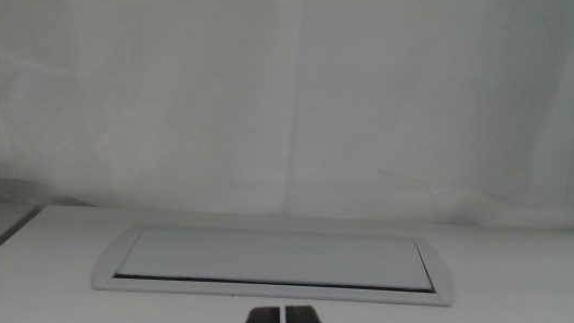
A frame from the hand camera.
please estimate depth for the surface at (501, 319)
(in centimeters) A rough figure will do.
42 centimeters.

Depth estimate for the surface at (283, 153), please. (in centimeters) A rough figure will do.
56 centimeters.

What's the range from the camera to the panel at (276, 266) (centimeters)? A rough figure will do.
49 centimeters.

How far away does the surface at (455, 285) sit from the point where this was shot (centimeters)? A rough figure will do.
47 centimeters.

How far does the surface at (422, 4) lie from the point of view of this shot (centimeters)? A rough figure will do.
48 centimeters.

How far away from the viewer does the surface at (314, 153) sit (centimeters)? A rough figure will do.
56 centimeters.

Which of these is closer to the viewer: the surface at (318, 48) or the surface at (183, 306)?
The surface at (183, 306).

